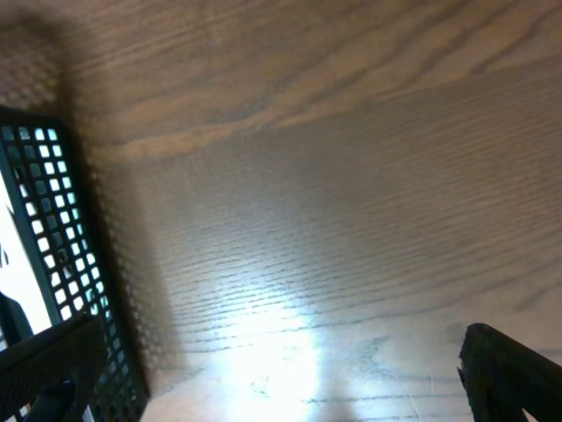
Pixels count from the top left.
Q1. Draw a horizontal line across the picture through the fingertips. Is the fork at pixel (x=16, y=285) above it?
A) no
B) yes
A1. B

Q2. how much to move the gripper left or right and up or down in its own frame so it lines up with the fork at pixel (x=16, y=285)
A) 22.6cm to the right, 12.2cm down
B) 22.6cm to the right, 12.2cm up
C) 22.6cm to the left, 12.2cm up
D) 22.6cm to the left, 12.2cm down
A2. D

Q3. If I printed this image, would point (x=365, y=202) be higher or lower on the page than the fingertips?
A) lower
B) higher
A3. B

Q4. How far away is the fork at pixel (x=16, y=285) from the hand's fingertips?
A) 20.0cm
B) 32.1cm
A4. B

